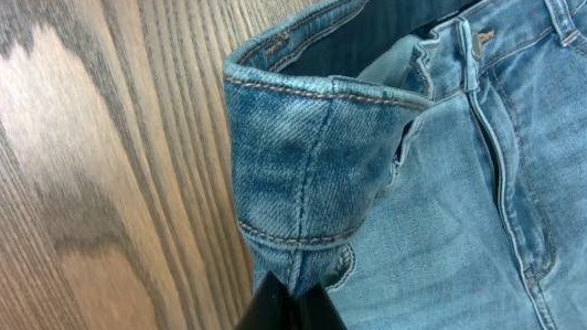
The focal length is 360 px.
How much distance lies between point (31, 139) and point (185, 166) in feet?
0.28

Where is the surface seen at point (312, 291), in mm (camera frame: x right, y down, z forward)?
(4, 28, 80)

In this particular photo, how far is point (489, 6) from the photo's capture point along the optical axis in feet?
0.72

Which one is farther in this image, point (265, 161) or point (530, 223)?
point (530, 223)

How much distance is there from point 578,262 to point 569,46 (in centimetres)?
15.0

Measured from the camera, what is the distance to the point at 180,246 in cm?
21.9

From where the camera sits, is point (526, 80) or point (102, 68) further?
point (526, 80)

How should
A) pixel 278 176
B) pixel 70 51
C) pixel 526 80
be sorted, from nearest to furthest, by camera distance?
pixel 278 176 → pixel 70 51 → pixel 526 80

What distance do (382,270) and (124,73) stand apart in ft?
0.64

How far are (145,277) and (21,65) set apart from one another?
13.9 cm

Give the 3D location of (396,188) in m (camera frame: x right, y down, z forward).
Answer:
(0.064, 0.014, 0.223)

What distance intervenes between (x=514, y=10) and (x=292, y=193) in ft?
0.73

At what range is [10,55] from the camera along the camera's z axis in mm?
195

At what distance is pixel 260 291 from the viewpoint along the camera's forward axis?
80 mm

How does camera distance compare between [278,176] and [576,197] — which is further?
[576,197]

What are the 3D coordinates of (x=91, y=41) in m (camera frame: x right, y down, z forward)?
(-0.114, -0.069, 0.199)

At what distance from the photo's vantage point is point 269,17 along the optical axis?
21.0 centimetres

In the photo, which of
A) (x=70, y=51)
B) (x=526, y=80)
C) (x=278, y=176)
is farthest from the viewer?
(x=526, y=80)

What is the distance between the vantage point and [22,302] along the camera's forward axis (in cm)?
21.1

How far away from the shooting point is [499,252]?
24.2 cm

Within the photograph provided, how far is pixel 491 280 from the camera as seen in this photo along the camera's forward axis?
24.3cm

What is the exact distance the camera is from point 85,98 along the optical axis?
0.20m

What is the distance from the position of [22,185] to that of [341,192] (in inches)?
8.02
